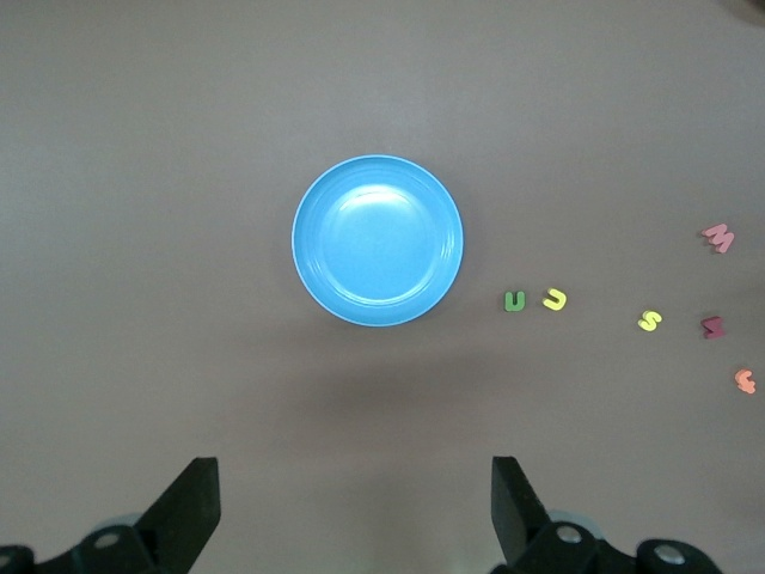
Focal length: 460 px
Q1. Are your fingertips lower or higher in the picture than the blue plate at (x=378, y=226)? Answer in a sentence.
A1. The fingertips are lower in the picture.

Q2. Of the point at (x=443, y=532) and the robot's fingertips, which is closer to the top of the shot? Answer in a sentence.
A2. The robot's fingertips are nearer the top of the shot than the point at (x=443, y=532).

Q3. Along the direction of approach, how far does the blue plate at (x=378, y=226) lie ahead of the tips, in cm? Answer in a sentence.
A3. Depth-wise, along the approach, the blue plate at (x=378, y=226) lies in front of the fingers by 39.6cm.

